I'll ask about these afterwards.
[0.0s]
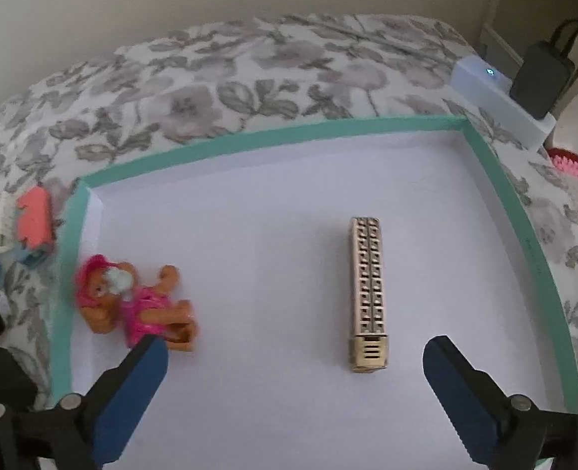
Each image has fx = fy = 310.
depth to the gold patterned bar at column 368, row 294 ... 147 mm
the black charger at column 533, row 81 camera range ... 178 mm
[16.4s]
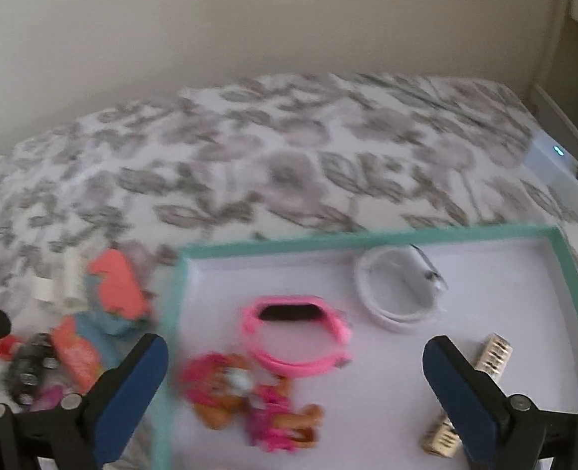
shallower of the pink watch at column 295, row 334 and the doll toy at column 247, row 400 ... the doll toy
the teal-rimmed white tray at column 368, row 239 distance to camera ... 196 mm
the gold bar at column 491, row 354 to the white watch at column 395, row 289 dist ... 79 mm
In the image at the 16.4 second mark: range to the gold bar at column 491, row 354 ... 145 mm
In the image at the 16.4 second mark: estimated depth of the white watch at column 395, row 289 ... 198 mm
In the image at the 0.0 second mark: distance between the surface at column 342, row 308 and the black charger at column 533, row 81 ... 252 mm
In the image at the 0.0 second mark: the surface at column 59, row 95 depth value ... 314 mm
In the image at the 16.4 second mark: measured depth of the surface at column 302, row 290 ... 205 mm
